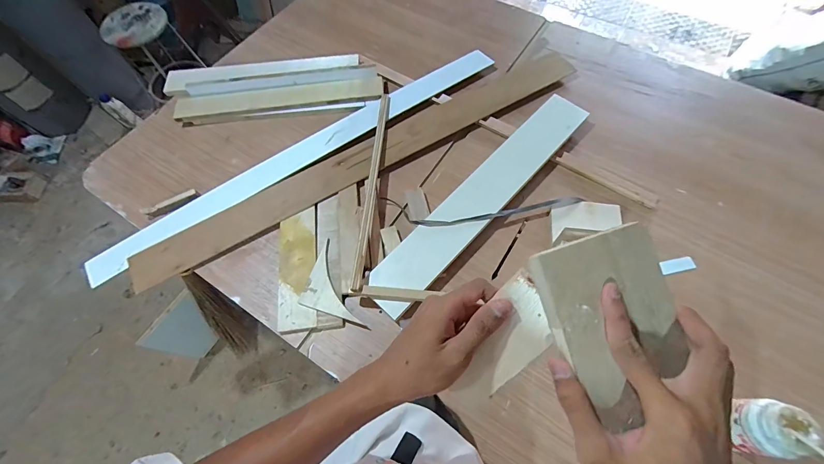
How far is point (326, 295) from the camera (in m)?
0.729
